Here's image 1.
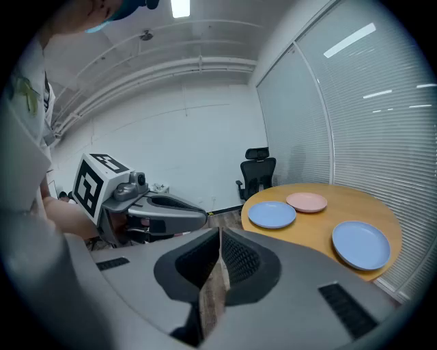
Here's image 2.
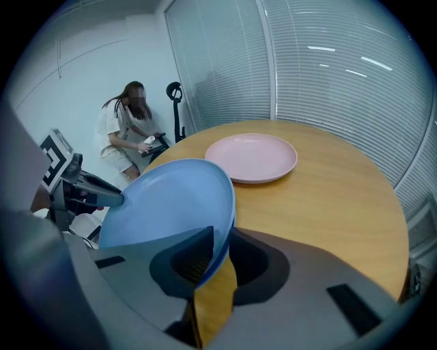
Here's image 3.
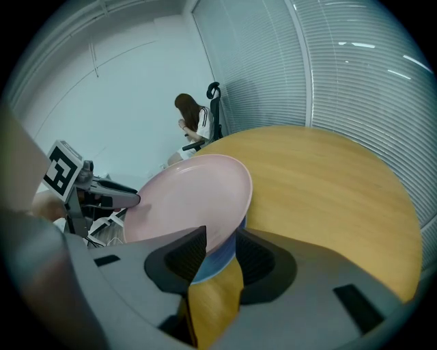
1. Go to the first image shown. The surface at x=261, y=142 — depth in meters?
1.94 m
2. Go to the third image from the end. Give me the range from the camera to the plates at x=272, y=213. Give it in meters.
0.55 m
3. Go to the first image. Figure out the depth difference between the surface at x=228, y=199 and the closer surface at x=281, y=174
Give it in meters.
0.50 m
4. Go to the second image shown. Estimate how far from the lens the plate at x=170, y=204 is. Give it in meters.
0.18 m
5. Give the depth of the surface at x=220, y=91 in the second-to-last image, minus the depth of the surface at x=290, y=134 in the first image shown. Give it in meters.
-0.40 m
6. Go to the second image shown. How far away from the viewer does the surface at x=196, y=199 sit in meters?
0.18 m
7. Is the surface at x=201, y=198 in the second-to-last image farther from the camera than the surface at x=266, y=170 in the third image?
nope
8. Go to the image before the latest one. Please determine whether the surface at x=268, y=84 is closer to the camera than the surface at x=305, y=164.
nope
